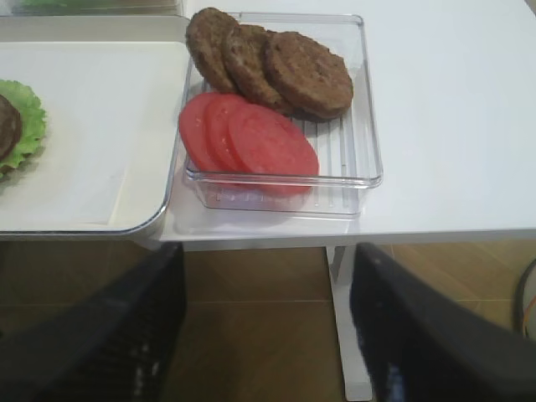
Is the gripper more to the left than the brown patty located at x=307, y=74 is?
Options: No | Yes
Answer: Yes
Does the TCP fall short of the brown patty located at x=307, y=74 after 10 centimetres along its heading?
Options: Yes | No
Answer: Yes
